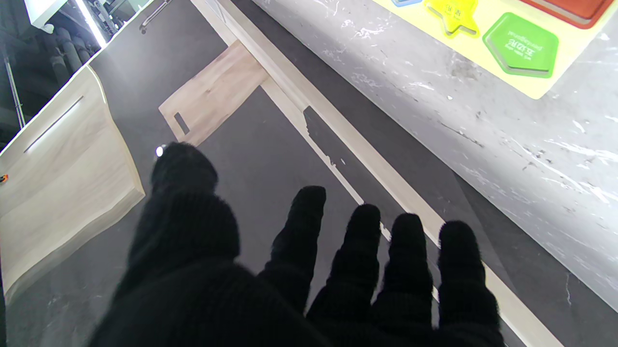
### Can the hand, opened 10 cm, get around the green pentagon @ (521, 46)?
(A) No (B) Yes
B

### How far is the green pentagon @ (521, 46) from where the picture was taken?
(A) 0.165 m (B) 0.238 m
A

